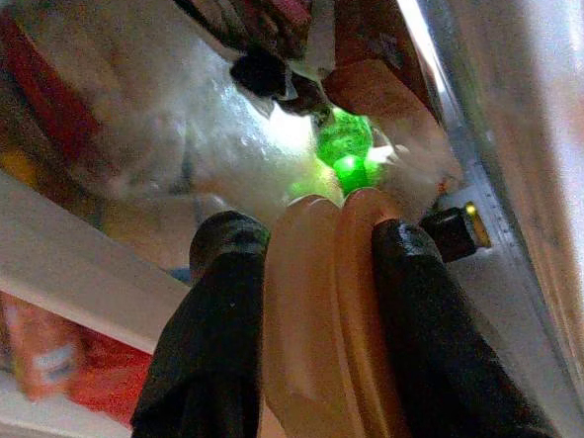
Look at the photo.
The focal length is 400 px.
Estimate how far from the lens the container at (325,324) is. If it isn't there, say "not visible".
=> ~2.8 inches
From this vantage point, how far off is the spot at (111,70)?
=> ~13.5 inches
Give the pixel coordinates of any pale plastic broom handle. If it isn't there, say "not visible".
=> not visible
